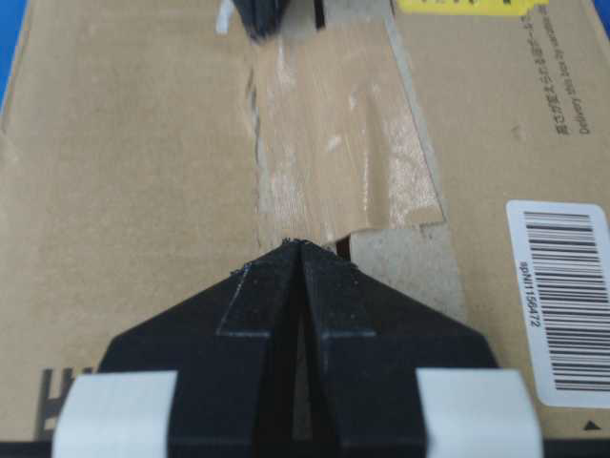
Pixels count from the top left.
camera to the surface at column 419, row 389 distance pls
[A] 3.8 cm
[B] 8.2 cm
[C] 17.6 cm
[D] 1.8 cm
[B]
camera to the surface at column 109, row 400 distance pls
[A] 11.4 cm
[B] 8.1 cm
[B]
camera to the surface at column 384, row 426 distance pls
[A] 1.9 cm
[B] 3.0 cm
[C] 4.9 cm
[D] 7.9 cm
[D]
